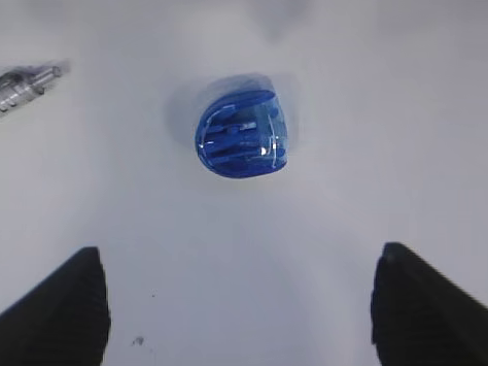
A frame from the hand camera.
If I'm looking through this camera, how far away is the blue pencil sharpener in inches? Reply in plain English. 8.7 inches, roughly.
